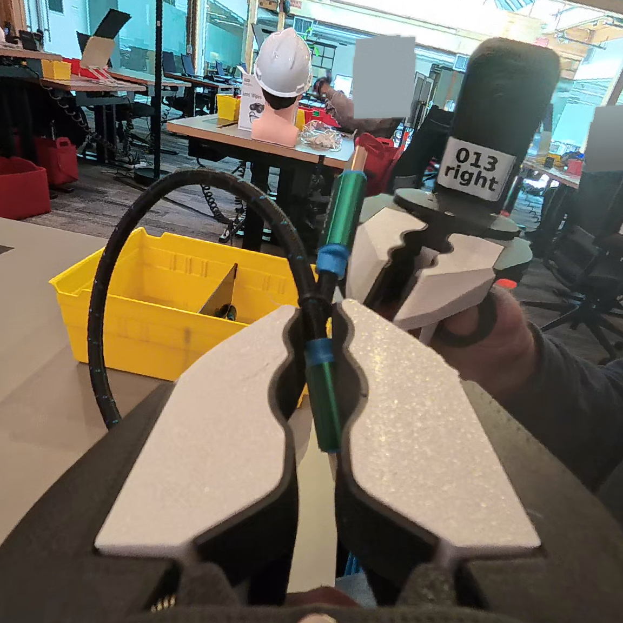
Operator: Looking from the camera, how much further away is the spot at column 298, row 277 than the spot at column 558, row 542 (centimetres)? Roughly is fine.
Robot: 7
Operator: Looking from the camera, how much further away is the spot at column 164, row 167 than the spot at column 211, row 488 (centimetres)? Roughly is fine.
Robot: 451
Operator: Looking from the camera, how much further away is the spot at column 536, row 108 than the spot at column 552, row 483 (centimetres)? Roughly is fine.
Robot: 16
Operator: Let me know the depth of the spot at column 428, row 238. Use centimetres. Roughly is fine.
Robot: 24
